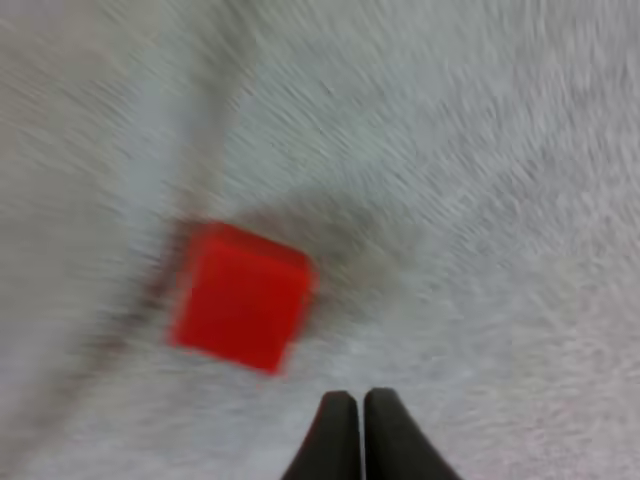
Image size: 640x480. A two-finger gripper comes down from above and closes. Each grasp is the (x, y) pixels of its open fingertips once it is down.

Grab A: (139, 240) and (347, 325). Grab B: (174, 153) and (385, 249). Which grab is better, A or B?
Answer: A

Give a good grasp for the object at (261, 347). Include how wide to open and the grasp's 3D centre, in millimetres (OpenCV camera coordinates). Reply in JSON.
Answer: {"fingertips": [[163, 259], [326, 307]], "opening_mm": 61, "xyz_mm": [-31, 12, 221]}

